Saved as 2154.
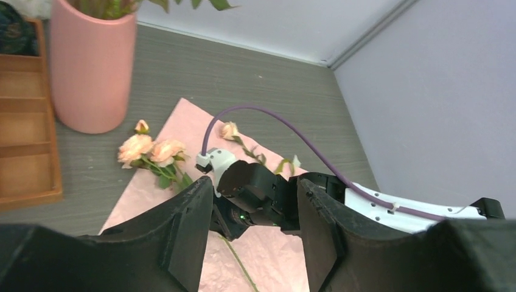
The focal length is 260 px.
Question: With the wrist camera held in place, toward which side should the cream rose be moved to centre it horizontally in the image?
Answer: Right.

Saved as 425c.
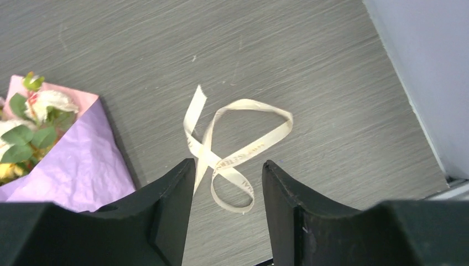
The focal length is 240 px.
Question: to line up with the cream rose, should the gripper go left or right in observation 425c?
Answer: Left.

